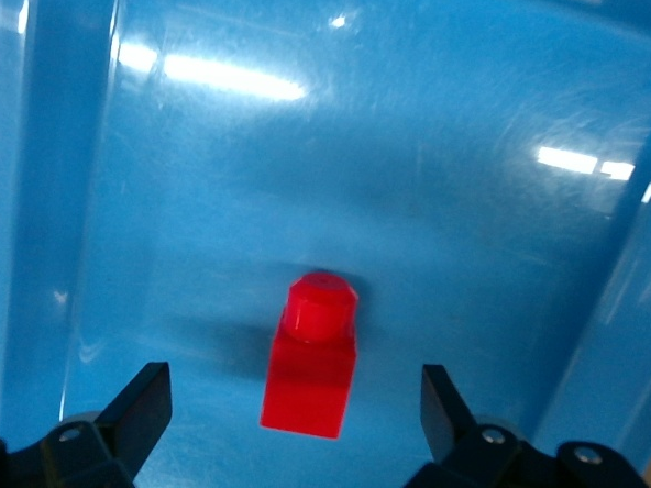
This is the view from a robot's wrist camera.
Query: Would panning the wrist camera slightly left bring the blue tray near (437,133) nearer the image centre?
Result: no
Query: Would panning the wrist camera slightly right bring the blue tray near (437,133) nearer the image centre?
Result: yes
